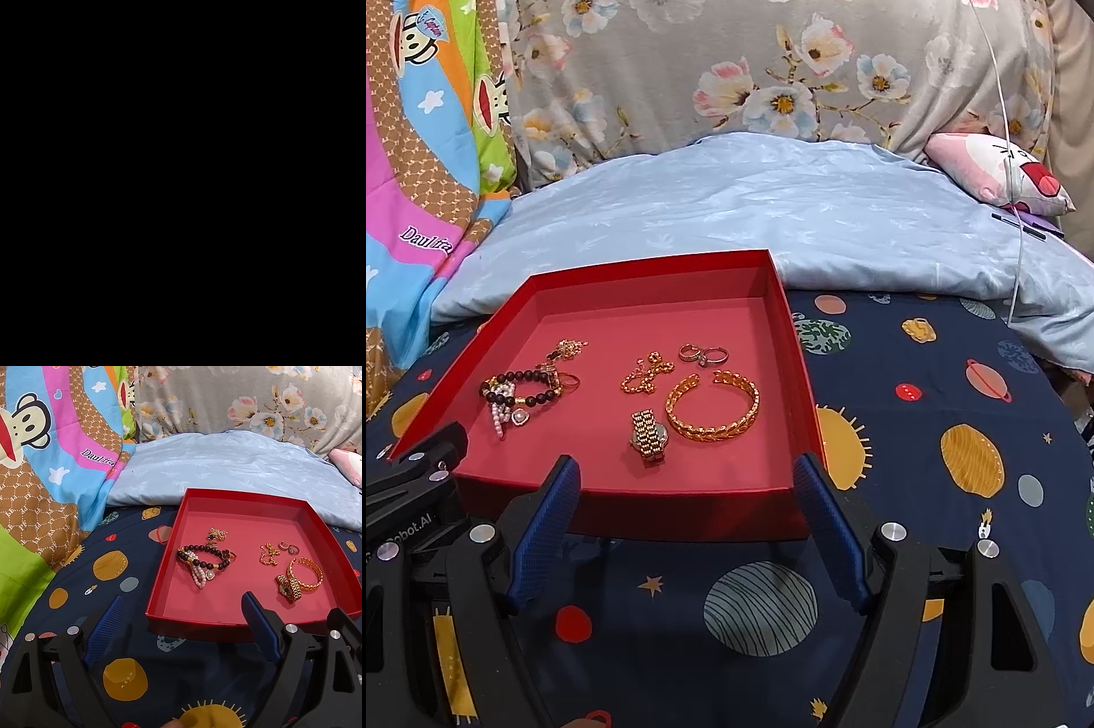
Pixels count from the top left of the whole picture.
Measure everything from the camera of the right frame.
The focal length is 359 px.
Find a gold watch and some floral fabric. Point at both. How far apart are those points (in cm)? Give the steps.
Gold watch: pixel (649, 438), depth ≈ 19.7 cm
Floral fabric: pixel (743, 67), depth ≈ 71.6 cm
Difference across the image ≈ 89.4 cm
Depth difference = 71.6 − 19.7 = 51.9 cm
Distance = √(difference across the image² + depth difference²) = √(89.4² + 51.9²) = 103.4 cm
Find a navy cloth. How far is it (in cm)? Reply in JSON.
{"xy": [944, 444], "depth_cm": 17.8}
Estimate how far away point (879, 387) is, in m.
0.22
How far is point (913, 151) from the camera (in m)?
0.76
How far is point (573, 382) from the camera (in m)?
0.27
